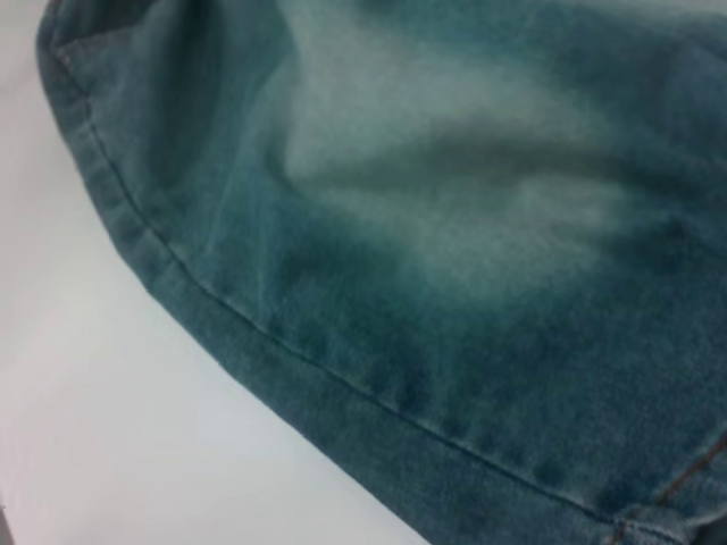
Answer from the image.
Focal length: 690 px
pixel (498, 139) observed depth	26.4 cm
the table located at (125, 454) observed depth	29.4 cm
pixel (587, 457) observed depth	21.0 cm
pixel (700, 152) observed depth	23.0 cm
